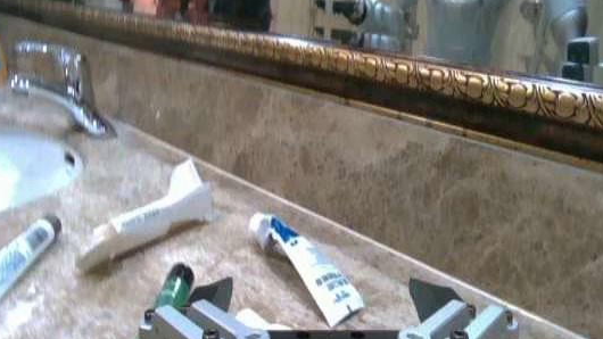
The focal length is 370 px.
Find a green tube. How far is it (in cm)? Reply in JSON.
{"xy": [174, 292], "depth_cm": 31.9}
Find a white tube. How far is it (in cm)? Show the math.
Location: (338, 298)
Edges: (260, 212), (350, 315)
Span in the image = sqrt((350 - 260)^2 + (315 - 212)^2) = 137 px
Physical span: about 13.8 cm
Distance from the camera = focal length * physical span / span in the image = 370 * 13.8 / 137 = 37.3 cm
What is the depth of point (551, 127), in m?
0.34
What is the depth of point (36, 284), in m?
0.35
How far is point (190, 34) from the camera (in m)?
0.62
